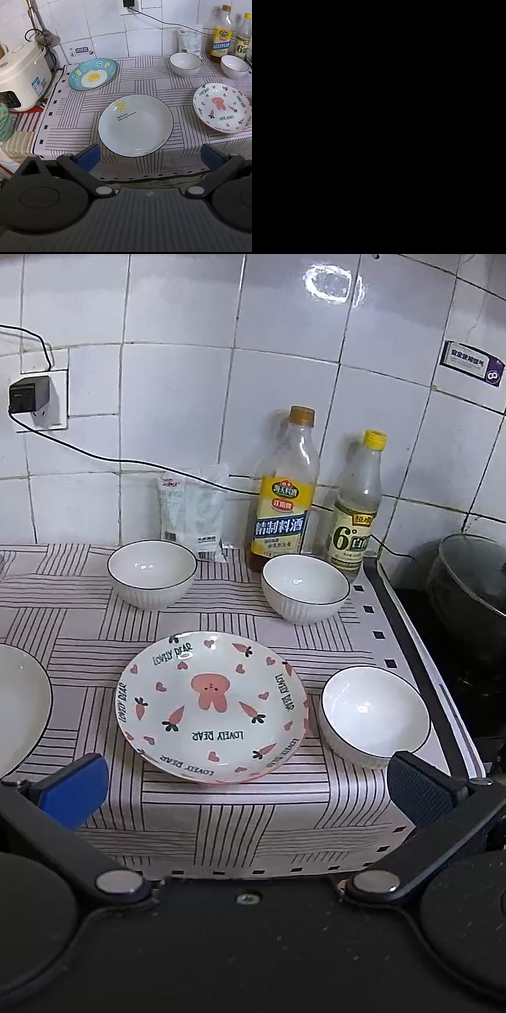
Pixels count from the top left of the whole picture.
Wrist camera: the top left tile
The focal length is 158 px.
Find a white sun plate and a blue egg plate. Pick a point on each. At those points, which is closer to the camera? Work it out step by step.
White sun plate: pixel (135, 124), depth ≈ 44.9 cm
Blue egg plate: pixel (92, 76), depth ≈ 60.2 cm
Depths: 44.9 < 60.2
Closer: white sun plate
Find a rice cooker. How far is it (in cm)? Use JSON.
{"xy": [20, 77], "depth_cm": 40.0}
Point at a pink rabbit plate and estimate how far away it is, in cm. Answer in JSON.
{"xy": [223, 108], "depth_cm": 46.3}
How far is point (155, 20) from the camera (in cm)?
56.6
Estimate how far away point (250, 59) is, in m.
0.71
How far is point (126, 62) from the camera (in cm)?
65.9
